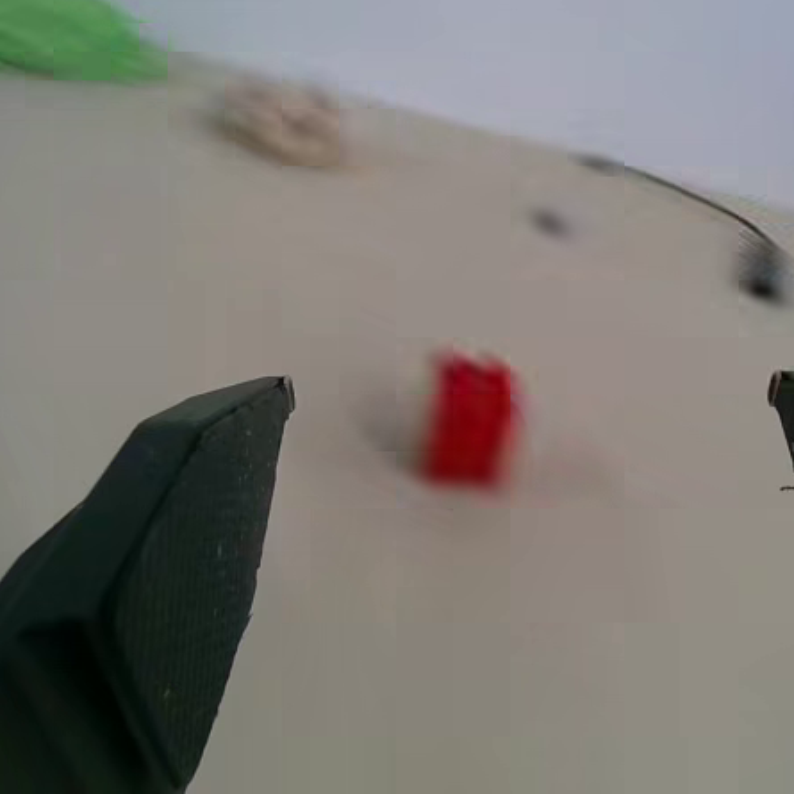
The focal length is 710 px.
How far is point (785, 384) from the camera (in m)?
0.100
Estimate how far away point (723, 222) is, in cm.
71.2
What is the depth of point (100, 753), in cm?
6.0
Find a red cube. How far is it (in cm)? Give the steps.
Pixel: (470, 416)
Edge pixels: (428, 413), (518, 428)
Size in pixels = √((518 − 428)² + (428 − 413)²) = 91 px
Actual size ≈ 3.3 cm
Distance from the camera = focal length × actual size ÷ size in pixels = 710 × 3.3 ÷ 91 = 25.7 cm
